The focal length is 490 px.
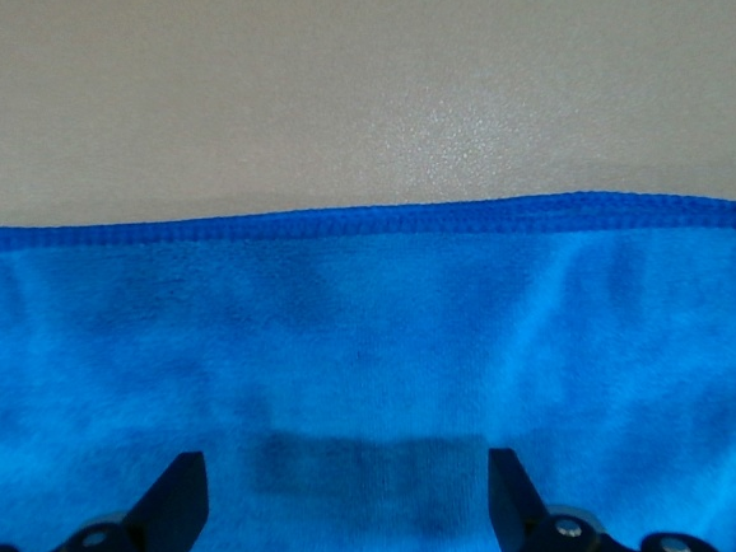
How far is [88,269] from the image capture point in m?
0.152

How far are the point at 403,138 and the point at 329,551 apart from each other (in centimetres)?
13.4

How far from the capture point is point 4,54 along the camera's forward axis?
15.1 cm

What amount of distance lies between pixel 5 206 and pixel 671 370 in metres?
0.216

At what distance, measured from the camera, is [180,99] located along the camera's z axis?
0.151m

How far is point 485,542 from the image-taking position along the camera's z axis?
0.512 ft

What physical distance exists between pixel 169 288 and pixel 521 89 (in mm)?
123

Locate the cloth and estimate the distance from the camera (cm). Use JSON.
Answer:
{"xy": [377, 318], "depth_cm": 15.2}

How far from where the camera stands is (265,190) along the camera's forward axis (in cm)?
15.4

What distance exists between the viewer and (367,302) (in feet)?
0.496

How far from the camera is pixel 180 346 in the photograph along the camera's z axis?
6.07 inches

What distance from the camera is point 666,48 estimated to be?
0.146 m

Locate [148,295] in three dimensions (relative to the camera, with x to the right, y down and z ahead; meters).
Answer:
(-0.068, 0.006, 0.153)

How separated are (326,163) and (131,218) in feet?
0.210

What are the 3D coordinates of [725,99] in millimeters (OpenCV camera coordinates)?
(109, -54, 148)
